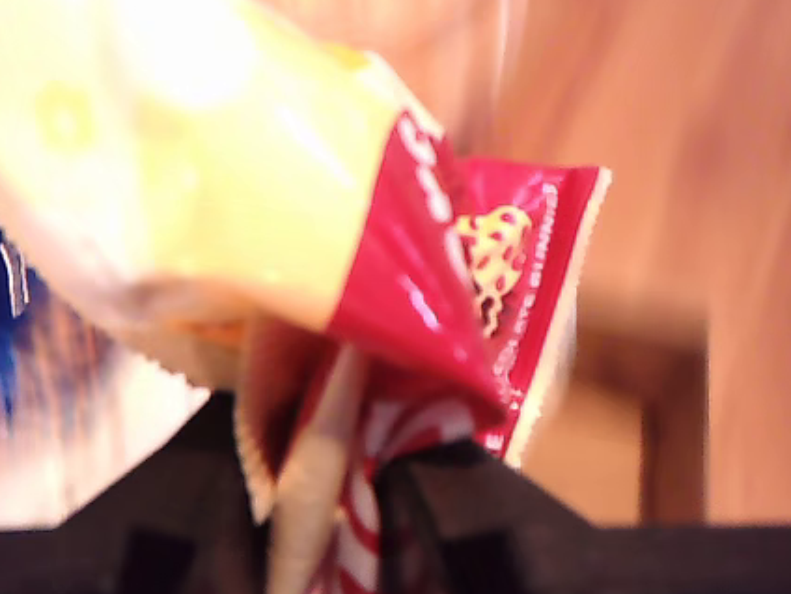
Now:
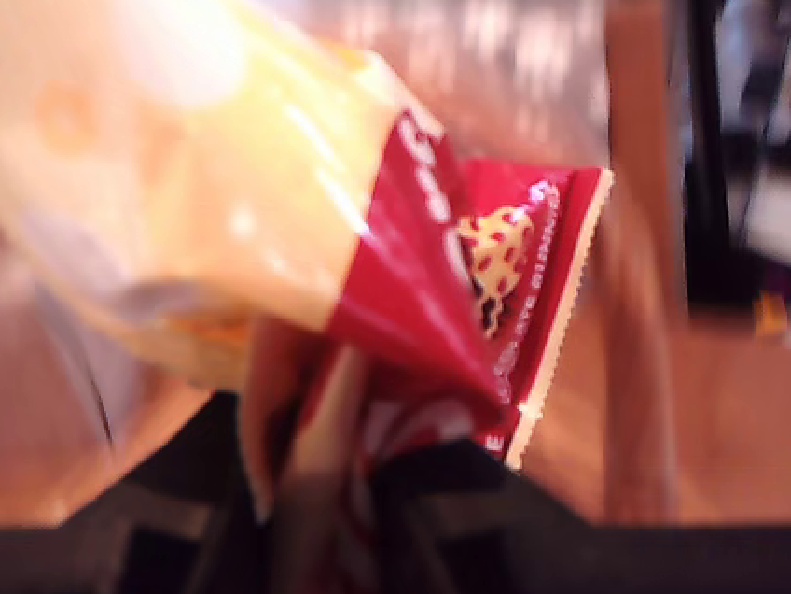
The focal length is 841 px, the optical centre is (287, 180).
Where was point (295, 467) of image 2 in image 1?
moved
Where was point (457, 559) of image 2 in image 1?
on the gripper
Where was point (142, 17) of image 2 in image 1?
moved
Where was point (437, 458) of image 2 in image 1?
on the gripper
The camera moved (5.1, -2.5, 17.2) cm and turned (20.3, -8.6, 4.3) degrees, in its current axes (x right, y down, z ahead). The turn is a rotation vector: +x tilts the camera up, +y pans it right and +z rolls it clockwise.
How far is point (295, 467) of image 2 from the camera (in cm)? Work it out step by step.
Match in image 1: it moved, so can't triangulate
Estimated depth: about 9.2 cm
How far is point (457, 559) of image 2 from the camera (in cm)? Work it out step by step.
Match in image 1: it moves with the camera, so can't triangulate
Estimated depth: about 7.0 cm
